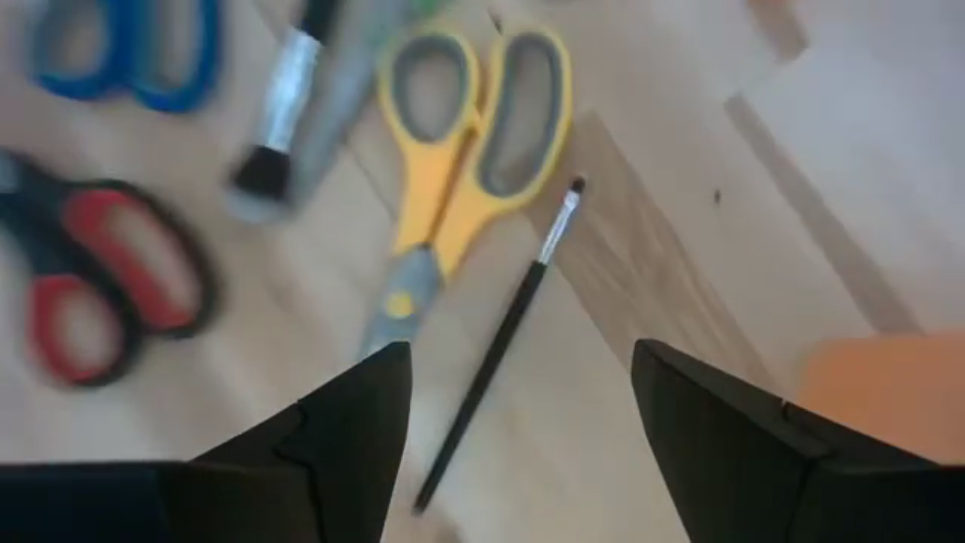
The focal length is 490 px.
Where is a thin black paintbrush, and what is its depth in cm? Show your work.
Location: (498, 346)
Endpoints: (416, 512), (583, 178)
Size in the image = √((583 - 416)² + (512 - 178)²) = 373 px
True size ≈ 14.4 cm
Distance = focal length × true size / size in the image = 490 × 14.4 / 373 = 18.9 cm
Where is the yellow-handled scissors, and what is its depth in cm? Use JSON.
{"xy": [447, 171], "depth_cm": 18.4}
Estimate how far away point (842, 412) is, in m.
0.166
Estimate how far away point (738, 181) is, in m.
0.191
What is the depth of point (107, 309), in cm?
18.7
